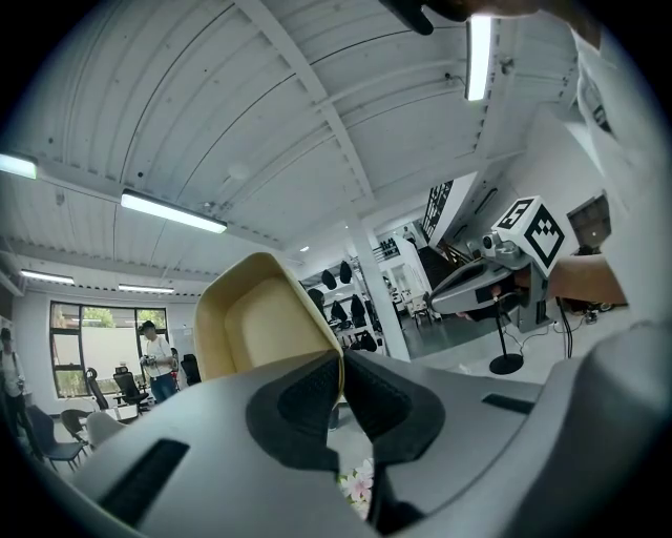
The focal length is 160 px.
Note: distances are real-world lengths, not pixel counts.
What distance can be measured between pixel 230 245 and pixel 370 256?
247.6 centimetres

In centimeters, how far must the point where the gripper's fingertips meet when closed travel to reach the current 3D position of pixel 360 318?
179.9

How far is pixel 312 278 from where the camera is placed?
7.417ft

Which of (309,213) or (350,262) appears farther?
(309,213)

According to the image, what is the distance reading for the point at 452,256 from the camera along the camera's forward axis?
505.8cm

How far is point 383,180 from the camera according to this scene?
2.205 metres

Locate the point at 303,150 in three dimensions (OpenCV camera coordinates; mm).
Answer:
(-368, -1277, 1439)

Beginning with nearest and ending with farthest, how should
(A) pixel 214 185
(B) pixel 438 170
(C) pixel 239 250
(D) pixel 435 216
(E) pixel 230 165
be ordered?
(E) pixel 230 165, (A) pixel 214 185, (B) pixel 438 170, (C) pixel 239 250, (D) pixel 435 216

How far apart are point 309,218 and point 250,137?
5.224 feet

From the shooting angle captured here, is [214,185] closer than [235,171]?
No

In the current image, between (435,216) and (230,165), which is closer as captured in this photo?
(230,165)

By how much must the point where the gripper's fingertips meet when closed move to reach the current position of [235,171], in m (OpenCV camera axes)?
(-0.913, -0.923, 1.012)

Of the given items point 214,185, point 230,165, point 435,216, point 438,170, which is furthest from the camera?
point 435,216

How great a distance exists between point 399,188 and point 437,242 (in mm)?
4701

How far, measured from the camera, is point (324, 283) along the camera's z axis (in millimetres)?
1951

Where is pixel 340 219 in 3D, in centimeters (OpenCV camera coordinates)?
(3.7, -85.3, 256.2)

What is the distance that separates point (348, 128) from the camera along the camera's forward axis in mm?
1316

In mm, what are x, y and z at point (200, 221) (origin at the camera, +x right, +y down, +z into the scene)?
(-1483, -528, 1342)

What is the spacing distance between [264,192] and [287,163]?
0.512 metres

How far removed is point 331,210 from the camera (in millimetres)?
2610

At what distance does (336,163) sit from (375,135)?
563mm

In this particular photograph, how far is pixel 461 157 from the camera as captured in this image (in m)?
1.927

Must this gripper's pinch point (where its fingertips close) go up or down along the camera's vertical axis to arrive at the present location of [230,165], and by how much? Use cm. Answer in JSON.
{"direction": "up", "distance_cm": 96.1}

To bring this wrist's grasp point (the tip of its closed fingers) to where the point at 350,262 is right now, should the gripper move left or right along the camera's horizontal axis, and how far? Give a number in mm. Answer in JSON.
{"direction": "right", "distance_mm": 134}

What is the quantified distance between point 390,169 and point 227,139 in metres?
2.040

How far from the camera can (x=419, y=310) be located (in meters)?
3.603

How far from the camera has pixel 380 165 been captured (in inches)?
75.11
